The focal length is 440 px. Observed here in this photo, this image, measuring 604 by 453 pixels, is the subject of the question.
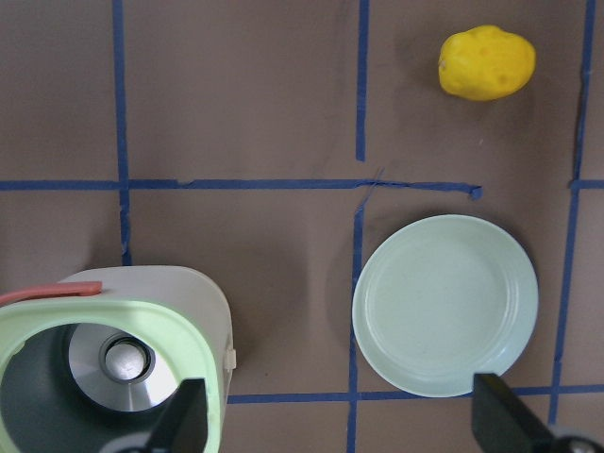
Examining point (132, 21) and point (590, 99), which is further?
point (590, 99)

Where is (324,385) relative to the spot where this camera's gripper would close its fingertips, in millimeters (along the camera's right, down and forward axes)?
(7, 120, 326)

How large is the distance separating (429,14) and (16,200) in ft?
1.512

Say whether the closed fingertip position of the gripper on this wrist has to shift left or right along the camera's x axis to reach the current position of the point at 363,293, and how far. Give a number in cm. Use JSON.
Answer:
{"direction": "right", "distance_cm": 4.8}

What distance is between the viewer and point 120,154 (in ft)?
1.453

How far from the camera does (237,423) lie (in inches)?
19.14

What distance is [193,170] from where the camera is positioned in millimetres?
447

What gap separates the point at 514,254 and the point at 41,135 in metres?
0.500

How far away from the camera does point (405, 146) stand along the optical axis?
1.492 ft

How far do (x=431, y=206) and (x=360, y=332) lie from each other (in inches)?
6.04

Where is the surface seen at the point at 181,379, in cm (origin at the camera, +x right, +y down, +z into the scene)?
(-8.6, 10.7, 29.7)

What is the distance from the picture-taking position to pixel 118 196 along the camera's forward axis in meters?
0.448

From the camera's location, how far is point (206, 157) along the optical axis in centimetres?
44.6

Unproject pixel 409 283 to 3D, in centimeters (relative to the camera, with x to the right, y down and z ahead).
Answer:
(10.8, 6.4, 46.4)

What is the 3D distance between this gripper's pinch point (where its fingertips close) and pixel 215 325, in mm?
218

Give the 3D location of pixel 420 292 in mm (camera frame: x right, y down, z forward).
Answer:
(121, 73, 467)

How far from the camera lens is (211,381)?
0.307 meters

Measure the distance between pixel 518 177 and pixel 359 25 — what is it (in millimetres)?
231

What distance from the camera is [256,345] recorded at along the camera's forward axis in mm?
475

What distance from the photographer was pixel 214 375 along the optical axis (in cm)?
30.7

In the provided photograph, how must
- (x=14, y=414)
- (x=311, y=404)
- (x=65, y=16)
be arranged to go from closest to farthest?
(x=14, y=414)
(x=65, y=16)
(x=311, y=404)

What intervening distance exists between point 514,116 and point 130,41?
0.397 metres

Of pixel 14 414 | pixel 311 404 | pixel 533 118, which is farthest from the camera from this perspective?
pixel 311 404

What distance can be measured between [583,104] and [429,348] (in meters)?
0.307

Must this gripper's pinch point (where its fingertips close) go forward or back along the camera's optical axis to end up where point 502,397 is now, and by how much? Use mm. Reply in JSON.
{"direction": "back", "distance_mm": 32}

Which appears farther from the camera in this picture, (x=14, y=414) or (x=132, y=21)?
(x=132, y=21)
